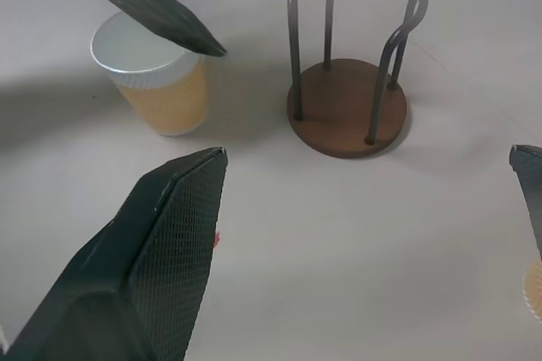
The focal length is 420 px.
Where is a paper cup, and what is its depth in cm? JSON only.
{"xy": [157, 75], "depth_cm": 26.8}
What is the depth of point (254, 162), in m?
0.328
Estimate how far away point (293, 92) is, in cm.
34.3
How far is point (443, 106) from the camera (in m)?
0.368
